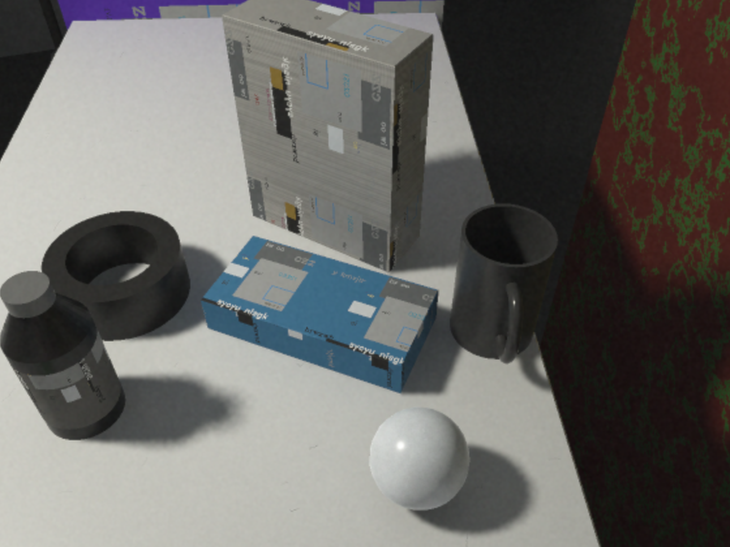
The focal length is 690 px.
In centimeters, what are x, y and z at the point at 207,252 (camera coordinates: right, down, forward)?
(-15.1, -2.1, 66.7)

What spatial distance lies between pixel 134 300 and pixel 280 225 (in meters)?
0.176

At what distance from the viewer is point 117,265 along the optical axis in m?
0.653

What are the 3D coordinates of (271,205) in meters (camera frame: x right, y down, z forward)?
(-0.091, -0.067, 0.676)

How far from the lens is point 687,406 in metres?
0.958

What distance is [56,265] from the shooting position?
0.586 m

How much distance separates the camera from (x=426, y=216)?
703 millimetres

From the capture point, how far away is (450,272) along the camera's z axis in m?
0.645

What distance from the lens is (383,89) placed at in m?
0.515

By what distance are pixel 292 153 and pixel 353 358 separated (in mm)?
196

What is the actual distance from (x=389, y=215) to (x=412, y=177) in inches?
1.63

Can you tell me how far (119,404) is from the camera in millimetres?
531

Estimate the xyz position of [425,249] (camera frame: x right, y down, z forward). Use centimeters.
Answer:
(5.9, -2.3, 66.8)

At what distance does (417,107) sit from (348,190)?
3.76 inches

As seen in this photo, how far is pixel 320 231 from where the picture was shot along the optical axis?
0.661 metres

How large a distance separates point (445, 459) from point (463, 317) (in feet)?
0.489

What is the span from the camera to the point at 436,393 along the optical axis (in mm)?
548
